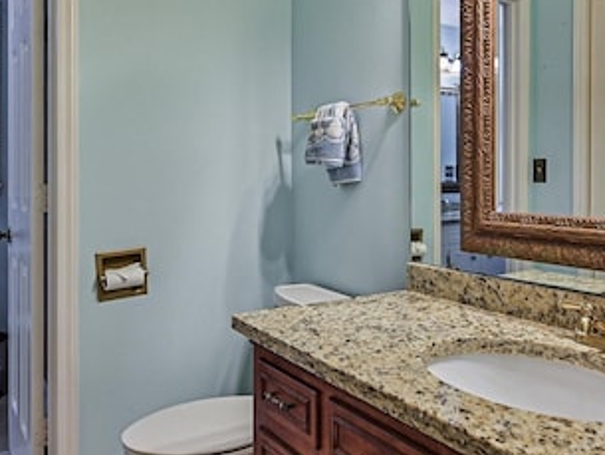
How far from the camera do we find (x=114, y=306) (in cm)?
202

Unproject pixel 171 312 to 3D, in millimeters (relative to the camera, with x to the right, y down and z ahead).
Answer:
(-472, 303, 2134)

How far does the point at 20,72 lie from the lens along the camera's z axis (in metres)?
2.16

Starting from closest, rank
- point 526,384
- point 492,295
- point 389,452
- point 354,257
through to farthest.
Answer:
point 389,452
point 526,384
point 492,295
point 354,257

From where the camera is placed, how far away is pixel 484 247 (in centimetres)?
149

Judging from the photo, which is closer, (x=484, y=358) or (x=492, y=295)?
(x=484, y=358)

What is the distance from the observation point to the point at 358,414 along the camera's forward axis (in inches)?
41.0

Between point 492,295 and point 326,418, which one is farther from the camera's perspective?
point 492,295

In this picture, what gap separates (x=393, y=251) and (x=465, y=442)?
1.05 m

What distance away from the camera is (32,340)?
80.4 inches

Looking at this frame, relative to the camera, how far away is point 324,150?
187 cm

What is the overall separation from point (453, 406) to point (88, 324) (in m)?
1.46

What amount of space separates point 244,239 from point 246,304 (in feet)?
0.84

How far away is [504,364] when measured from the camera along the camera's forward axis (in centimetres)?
120

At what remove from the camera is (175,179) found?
6.89 ft

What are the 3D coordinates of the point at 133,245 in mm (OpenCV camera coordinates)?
(-586, 56, 2035)

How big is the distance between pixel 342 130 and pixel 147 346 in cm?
103

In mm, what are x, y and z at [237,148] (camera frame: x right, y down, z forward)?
(-251, -313, 2212)

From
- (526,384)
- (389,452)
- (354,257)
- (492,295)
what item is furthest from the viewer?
(354,257)

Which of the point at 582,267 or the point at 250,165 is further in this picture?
the point at 250,165

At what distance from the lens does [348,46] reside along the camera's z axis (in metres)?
1.96

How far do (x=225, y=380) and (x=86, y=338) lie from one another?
568 millimetres

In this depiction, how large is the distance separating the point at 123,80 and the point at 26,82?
38cm
